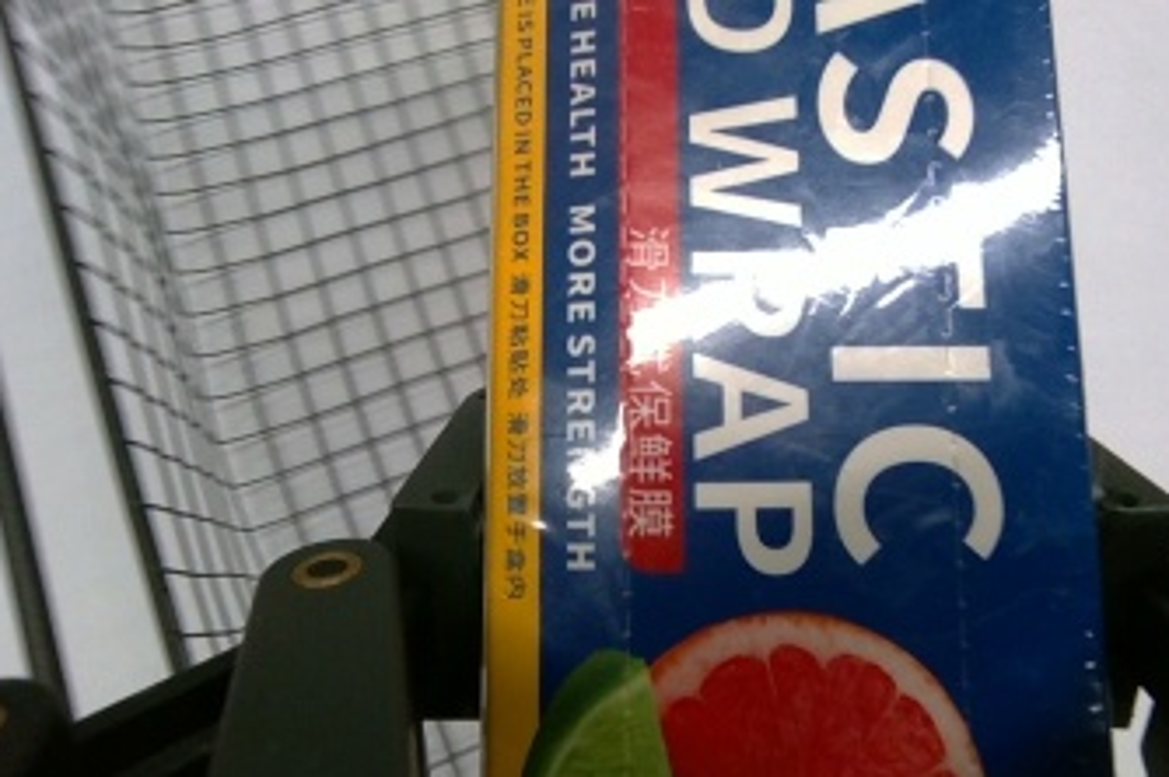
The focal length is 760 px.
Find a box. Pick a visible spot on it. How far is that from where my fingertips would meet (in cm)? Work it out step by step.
Where the fingertips would meet: at (737, 463), depth ≈ 11.2 cm
Box: at (796, 593), depth ≈ 6.5 cm
Ahead = object depth - fingertip depth = 6.5 - 11.2 = -4.7 cm
Right of the fingertips ≈ 0.1 cm
Down from the fingertips ≈ 0.8 cm
Distance = √(ahead² + right² + down²) = √((-4.7)² + 0.1² + 0.8²) = 4.8 cm
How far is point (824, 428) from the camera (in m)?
0.067
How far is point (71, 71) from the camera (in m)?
0.242
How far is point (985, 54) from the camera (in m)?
0.070
